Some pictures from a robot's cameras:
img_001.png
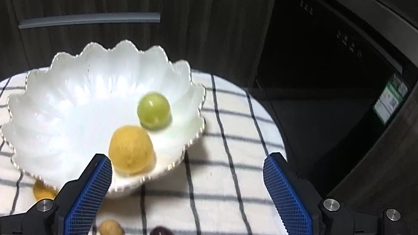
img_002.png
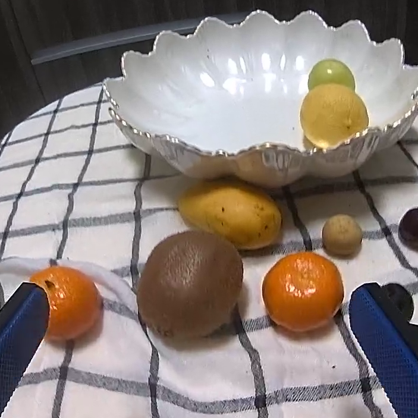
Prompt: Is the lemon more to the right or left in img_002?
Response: Right

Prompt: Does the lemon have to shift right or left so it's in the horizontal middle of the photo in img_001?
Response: Right

